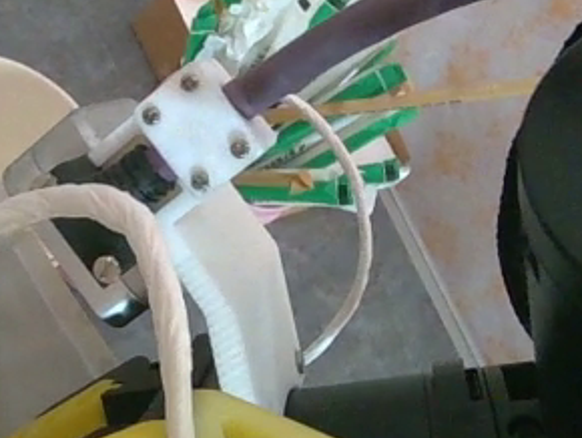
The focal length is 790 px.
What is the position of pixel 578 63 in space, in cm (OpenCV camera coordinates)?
(3.7, -2.0, 10.6)

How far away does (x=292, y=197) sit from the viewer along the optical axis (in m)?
0.400

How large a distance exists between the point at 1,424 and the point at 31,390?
13 mm

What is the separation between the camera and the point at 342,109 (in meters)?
0.448

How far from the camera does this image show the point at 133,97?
2.066 feet

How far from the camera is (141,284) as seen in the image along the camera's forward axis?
14.6 centimetres

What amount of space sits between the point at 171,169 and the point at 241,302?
0.097 feet

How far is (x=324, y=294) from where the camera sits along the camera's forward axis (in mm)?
687

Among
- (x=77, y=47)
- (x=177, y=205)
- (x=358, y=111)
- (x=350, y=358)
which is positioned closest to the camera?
(x=177, y=205)

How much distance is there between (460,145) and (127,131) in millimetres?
762

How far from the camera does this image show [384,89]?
0.449 m

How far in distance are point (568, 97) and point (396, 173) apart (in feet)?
1.096

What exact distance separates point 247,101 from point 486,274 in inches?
30.55

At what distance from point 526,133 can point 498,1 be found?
76.5cm

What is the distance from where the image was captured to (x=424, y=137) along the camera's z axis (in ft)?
2.928

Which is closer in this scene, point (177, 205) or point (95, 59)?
point (177, 205)

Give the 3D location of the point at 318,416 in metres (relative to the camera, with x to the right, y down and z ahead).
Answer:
(0.005, 0.039, 0.162)

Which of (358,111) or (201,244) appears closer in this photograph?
(201,244)

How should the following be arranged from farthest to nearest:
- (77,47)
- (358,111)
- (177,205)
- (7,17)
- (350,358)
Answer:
(350,358) → (77,47) → (7,17) → (358,111) → (177,205)

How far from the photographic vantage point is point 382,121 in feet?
1.475

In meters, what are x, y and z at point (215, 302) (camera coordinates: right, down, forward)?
(-0.014, 0.015, 0.144)

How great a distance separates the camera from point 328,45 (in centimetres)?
12.1

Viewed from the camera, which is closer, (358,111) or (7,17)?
(358,111)
